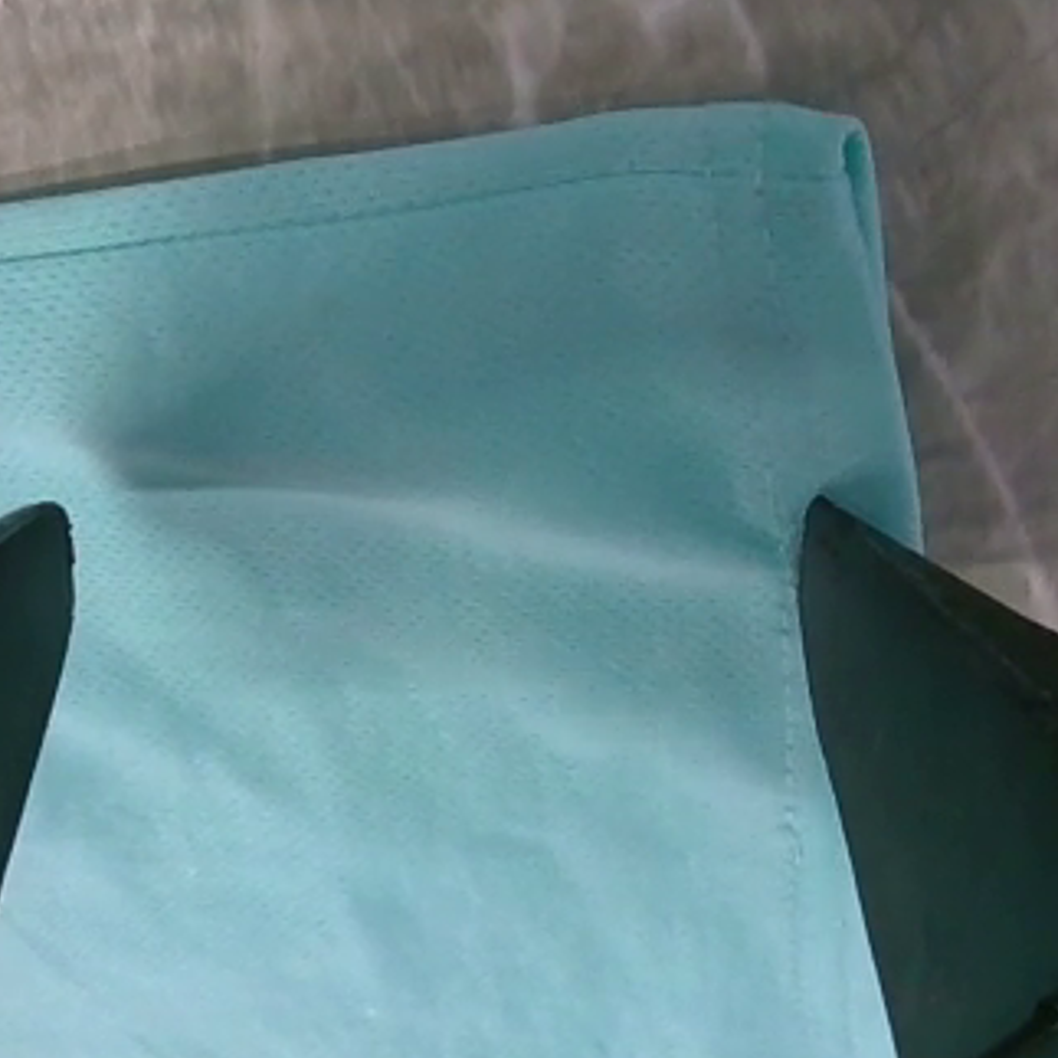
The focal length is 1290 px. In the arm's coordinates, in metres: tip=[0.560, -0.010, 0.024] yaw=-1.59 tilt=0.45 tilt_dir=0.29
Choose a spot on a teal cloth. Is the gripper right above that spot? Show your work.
Teal cloth: at (430, 840)
Going straight down, the gripper lands at: (436, 508)
Error right in the picture ~ -0.002 m
Error up in the picture ~ -0.055 m
Picture right, in the arm's axes = (cos(yaw), sin(yaw)) = (cos(-1.59), sin(-1.59)) = (-0.019, -1.000)
Picture up, in the arm's axes = (-sin(yaw), cos(yaw)) = (1.000, -0.019)
Move = error right * picture right + error up * picture up = -0.002 * (-0.019, -1.000) + (-0.055) * (1.000, -0.019) = (-0.055, 0.003) m
New position = tip + move = (0.560, -0.010) + (-0.055, 0.003) = (0.505, -0.007) m
Distance to move = sqrt((-0.055)**2 + 0.003**2) = 0.055 m
Lined up (within 0.02 m)? 0.055 >= 0.02, so no
